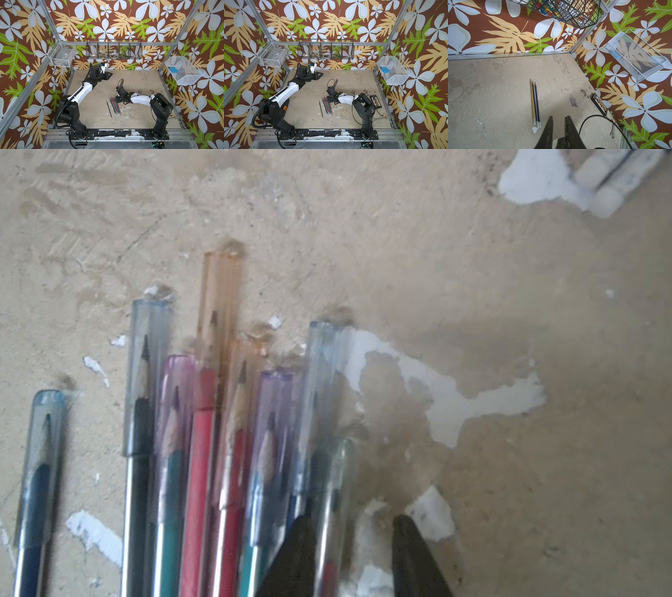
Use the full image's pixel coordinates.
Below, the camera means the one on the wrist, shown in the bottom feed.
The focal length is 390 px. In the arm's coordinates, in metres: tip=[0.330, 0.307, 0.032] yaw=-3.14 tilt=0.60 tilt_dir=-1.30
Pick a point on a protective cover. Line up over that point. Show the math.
Protective cover: at (220, 298)
Where the gripper would land: (363, 511)
Gap right in the picture ≈ -0.046 m
Gap up in the picture ≈ 0.058 m
Picture right, in the arm's axes = (cos(yaw), sin(yaw)) = (cos(-3.14), sin(-3.14)) = (-1.000, -0.002)
Picture up, in the arm's axes = (-sin(yaw), cos(yaw)) = (0.002, -1.000)
Move = gap right · picture right + gap up · picture up = -0.046 · (-1.000, -0.002) + 0.058 · (0.002, -1.000) = (0.046, -0.058) m
New position = tip + move = (0.330, 0.307) + (0.046, -0.058) = (0.376, 0.249) m
Distance to move = √(0.046² + (-0.058)²) = 0.074 m
Lined up before the move (within 0.02 m)? 0.074 ≥ 0.02, so no
